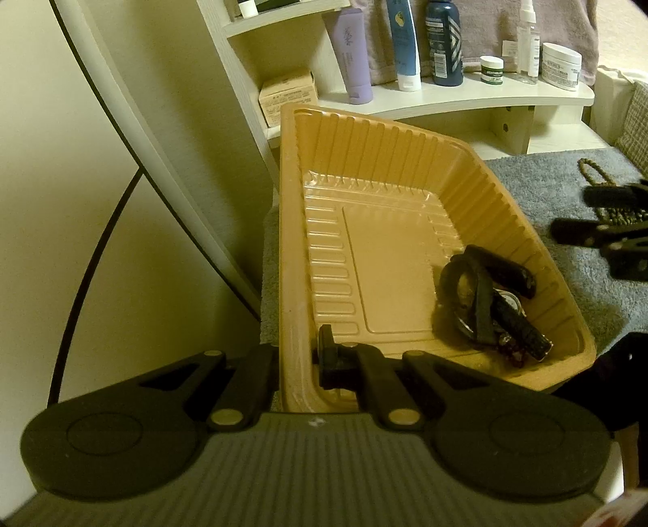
Input: Would you say the cream shelf at x=465, y=95 lies more than 0.16m from where the camera is?
A. No
B. Yes
Output: B
Input: How far off is the tan ribbed plastic tray at x=478, y=187 from the cream shelf at x=465, y=95?
A. 0.112m
B. 0.534m
C. 0.245m
D. 1.165m
Output: A
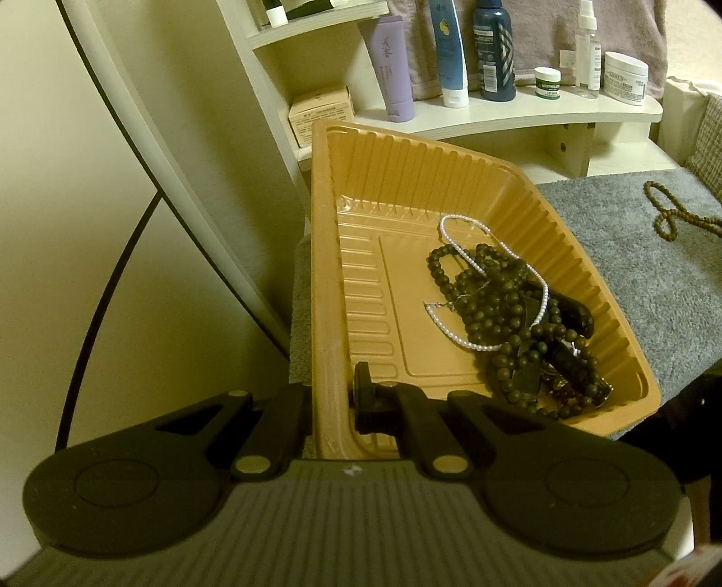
Input: Would you say the orange tray at x=325, y=270 lies more than 0.07m from where the camera is?
A. Yes
B. No
Output: A
Input: How far off is the surface at x=610, y=88 from the orange tray at x=325, y=270?
A. 0.425m
B. 0.716m
Output: A
